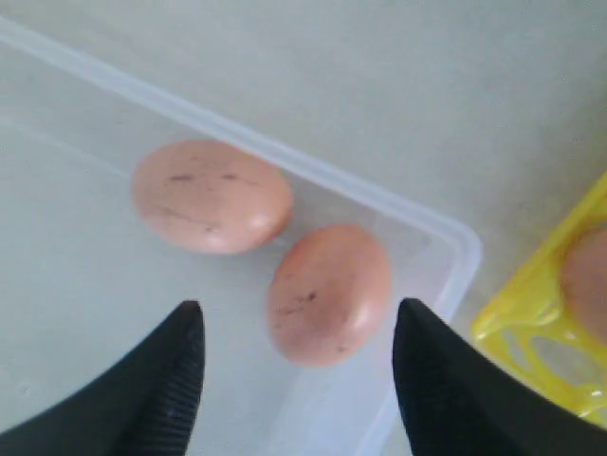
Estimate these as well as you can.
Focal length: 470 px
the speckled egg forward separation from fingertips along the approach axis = 37 millimetres
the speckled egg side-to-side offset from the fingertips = right: 10 millimetres
